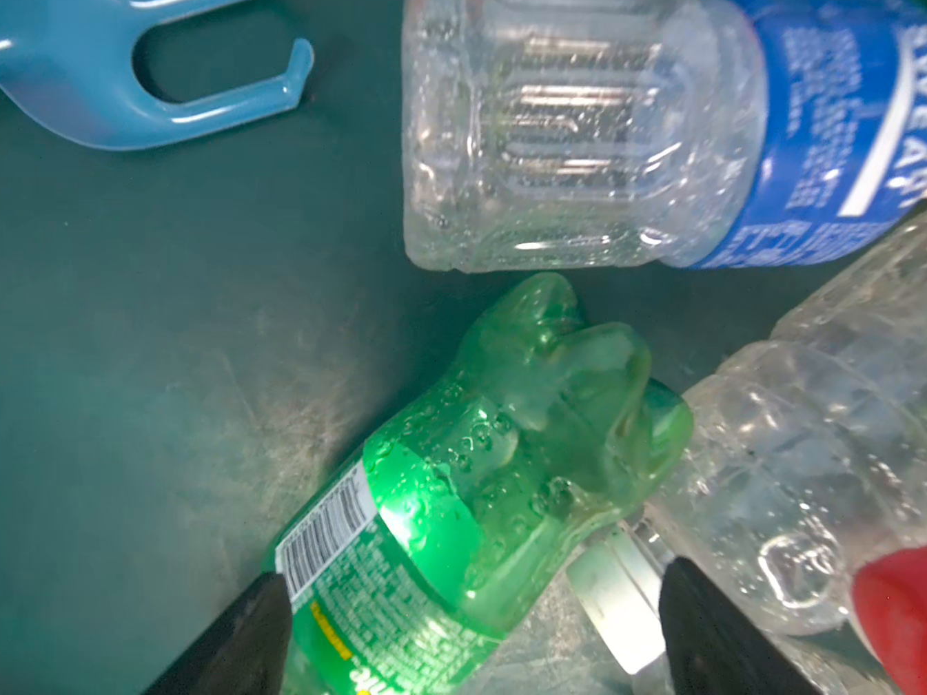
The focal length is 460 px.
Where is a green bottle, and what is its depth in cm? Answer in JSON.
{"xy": [418, 558], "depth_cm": 10.0}
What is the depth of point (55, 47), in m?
0.135
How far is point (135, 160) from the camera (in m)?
0.144
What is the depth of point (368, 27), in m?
0.146
